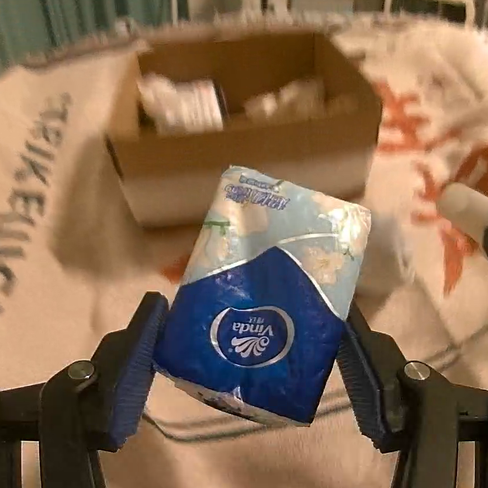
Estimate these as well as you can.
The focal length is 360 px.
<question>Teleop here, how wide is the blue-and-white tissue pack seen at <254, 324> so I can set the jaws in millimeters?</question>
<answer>49</answer>
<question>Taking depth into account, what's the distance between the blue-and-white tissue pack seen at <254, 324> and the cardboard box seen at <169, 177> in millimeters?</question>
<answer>190</answer>
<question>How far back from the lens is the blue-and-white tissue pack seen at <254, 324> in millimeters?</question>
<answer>97</answer>
